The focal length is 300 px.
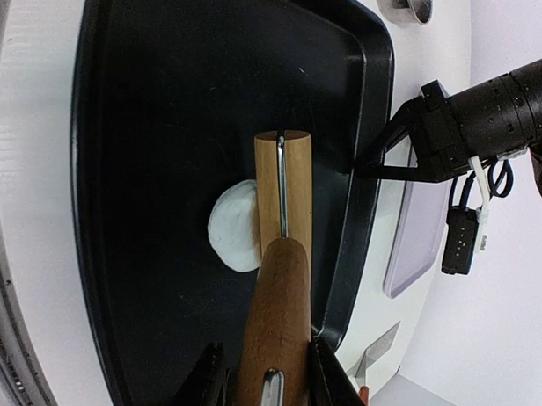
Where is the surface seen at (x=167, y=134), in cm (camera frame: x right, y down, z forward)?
(-5.5, -3.6, 15.1)

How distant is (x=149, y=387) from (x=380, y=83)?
0.313m

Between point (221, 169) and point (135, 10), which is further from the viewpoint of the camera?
point (221, 169)

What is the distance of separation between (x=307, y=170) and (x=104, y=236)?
110mm

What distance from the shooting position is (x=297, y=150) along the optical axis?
0.145 m

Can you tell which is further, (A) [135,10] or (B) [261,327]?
(A) [135,10]

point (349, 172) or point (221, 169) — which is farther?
point (349, 172)

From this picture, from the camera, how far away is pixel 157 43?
0.435 feet

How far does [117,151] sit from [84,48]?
0.054 metres

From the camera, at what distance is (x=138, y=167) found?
0.145 metres

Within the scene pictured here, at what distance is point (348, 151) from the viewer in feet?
0.860

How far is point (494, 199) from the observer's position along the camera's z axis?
20.42 inches

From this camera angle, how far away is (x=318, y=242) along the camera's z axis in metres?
0.264

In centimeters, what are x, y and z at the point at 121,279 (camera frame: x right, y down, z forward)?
(-8.3, 4.3, 15.1)

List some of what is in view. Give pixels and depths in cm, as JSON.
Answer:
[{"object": "roller", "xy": [296, 192], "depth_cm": 14.9}]

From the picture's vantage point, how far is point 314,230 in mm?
256

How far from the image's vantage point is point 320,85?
0.219 metres

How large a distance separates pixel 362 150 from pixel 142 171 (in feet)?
0.644
